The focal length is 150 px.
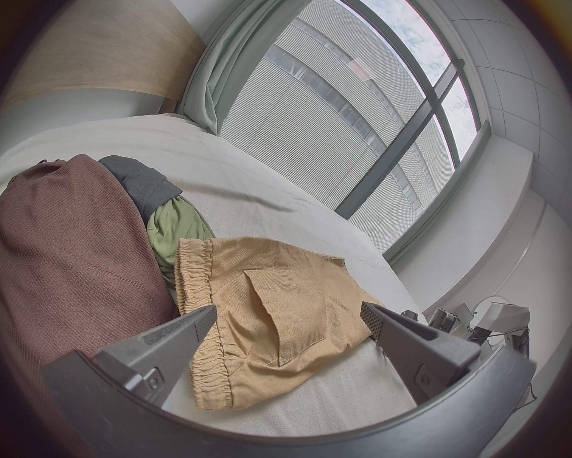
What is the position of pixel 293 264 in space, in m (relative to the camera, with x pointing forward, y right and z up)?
(0.265, 0.014, -0.059)

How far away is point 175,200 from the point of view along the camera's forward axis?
199 mm

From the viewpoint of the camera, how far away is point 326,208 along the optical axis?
3.685 ft

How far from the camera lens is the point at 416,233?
4.898 ft

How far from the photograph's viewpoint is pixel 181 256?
12.3 centimetres

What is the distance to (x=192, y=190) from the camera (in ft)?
0.954

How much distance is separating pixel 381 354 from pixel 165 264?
45.5cm

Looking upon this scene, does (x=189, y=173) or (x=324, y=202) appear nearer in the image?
(x=189, y=173)

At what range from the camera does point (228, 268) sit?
6.24 inches

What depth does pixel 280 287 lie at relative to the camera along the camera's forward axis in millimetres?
199

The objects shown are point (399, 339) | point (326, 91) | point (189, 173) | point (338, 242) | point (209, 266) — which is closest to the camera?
point (399, 339)

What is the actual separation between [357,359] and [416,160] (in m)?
1.705

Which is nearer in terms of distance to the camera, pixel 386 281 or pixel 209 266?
pixel 209 266

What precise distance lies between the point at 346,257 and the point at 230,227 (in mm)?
473

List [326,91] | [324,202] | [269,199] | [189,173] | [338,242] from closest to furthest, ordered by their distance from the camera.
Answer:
[189,173], [269,199], [338,242], [326,91], [324,202]

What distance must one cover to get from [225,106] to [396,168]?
145.7cm

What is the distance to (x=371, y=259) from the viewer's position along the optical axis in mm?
838

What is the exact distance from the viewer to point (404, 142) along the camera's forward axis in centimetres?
100.0

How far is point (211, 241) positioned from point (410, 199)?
6.308 ft

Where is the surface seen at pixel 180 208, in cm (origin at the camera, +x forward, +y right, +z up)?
(19.1, -14.9, 3.1)

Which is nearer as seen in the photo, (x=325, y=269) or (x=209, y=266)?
(x=209, y=266)

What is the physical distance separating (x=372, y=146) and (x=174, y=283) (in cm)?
151.5

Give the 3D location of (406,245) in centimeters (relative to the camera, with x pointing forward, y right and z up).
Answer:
(157.9, 147.4, -18.6)
